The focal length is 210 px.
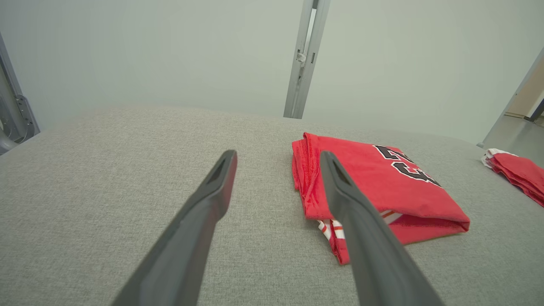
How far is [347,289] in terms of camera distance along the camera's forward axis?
19.5cm

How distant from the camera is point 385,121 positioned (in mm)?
897

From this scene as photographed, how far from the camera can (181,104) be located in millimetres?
798

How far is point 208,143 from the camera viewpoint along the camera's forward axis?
13.79 inches

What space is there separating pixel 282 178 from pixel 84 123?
0.387m

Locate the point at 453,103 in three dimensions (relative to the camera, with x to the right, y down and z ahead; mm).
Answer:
(791, -186, 879)

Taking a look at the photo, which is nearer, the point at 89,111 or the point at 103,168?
the point at 103,168

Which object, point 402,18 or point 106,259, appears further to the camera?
point 402,18

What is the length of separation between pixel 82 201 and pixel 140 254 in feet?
0.342

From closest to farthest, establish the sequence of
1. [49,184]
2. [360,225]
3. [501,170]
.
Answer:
[360,225]
[49,184]
[501,170]

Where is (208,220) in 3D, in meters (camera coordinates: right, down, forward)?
(-0.022, 0.026, 0.072)

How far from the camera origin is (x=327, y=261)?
0.213 m

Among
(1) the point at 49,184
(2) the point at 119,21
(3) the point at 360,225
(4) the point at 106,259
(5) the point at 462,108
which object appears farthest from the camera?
(5) the point at 462,108

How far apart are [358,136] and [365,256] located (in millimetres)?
442

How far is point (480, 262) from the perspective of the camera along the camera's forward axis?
0.235 meters

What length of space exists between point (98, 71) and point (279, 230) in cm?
87.0

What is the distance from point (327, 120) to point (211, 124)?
57.8 centimetres

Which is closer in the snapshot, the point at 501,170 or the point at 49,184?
the point at 49,184

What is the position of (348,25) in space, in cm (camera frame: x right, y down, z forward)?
(26.0, -41.1, 69.5)

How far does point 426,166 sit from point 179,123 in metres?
0.486

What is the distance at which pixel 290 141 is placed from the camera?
397 mm

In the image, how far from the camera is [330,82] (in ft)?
2.593

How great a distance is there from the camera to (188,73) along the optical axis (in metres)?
0.742
